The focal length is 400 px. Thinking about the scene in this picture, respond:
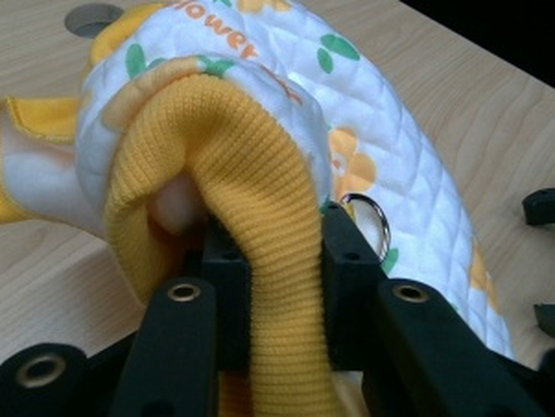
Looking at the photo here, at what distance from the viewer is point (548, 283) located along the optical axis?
23.8 centimetres

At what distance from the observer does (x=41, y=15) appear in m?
0.288

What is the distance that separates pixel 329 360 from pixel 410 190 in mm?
66

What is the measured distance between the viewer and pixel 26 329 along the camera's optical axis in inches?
6.60

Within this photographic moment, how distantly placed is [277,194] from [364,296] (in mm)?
26

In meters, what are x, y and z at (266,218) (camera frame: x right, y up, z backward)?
(-0.002, -0.002, -0.081)

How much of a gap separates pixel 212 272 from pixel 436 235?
75mm

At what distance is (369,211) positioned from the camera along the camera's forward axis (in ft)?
0.398

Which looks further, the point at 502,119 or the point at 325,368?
the point at 502,119

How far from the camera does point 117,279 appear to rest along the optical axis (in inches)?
7.47

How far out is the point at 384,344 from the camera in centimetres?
7.1

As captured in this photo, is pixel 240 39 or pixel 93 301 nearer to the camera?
pixel 240 39

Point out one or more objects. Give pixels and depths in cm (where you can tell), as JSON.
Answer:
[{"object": "small metal ring", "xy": [371, 226]}, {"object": "yellow ribbed cuff", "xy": [259, 226], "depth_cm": 8.0}]

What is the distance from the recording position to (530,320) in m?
0.223

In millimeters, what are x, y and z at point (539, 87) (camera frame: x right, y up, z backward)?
(211, 98, -348)

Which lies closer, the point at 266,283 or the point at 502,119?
the point at 266,283

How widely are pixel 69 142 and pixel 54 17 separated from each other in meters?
0.259

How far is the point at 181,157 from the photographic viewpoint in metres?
0.079
